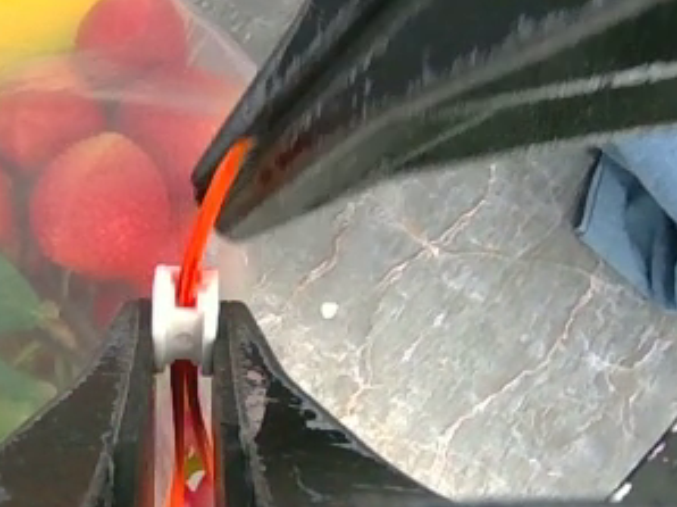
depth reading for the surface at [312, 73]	117 millimetres
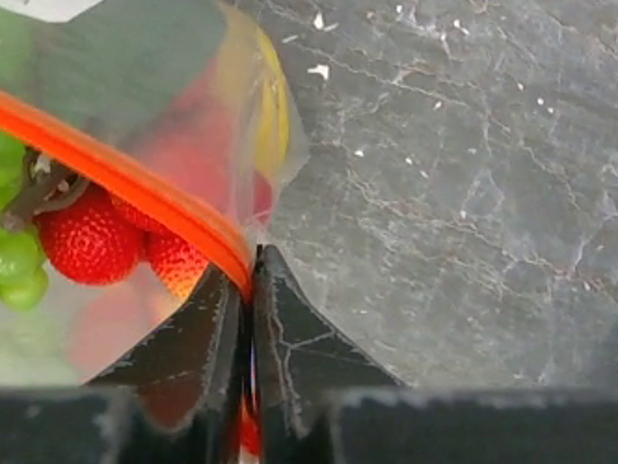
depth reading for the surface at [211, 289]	116 millimetres
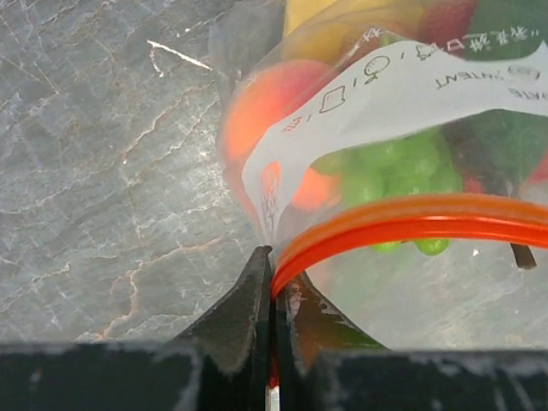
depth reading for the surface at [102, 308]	380 millimetres
